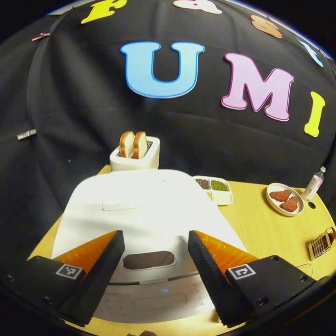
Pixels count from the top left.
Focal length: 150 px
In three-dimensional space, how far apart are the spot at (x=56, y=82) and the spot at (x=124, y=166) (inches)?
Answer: 22.9 inches
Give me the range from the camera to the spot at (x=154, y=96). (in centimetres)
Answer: 50.4 centimetres
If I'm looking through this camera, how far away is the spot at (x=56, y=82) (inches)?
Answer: 16.8 inches
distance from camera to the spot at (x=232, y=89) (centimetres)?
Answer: 46.1 centimetres
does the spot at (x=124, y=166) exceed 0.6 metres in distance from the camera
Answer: no
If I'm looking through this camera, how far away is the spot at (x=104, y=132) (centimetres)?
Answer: 58.8 centimetres
